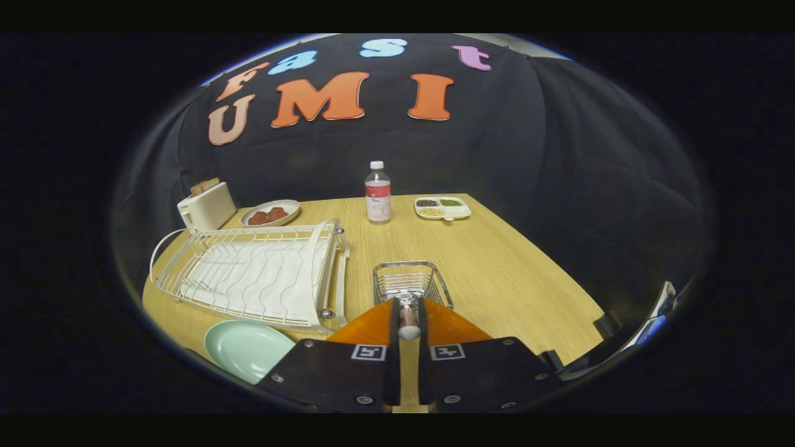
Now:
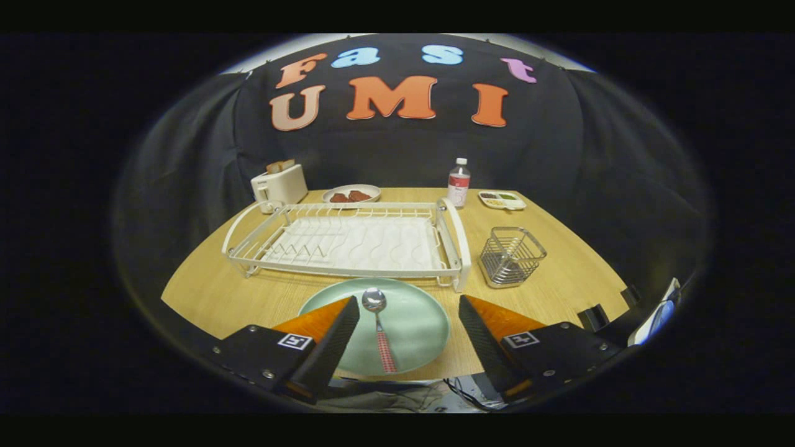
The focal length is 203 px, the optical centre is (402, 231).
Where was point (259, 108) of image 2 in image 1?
[201, 123]
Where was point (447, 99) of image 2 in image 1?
[380, 94]
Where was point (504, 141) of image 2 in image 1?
[448, 136]
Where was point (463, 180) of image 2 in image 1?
[380, 189]
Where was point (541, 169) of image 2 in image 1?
[496, 167]
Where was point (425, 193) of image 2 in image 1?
[352, 205]
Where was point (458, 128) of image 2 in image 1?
[392, 126]
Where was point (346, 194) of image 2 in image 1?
[267, 212]
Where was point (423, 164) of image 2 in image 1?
[353, 171]
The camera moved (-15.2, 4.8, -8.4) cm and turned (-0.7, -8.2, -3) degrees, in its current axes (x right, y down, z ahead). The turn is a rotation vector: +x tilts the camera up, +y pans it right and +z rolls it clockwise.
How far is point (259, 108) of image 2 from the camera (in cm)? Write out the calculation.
Match in image 1: (201, 123)
Lens distortion: too large to triangulate
Depth by eye ≈ 58.4 cm
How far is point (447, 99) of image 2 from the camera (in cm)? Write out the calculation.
Match in image 1: (380, 94)
Lens distortion: too large to triangulate
Depth by eye ≈ 61.5 cm
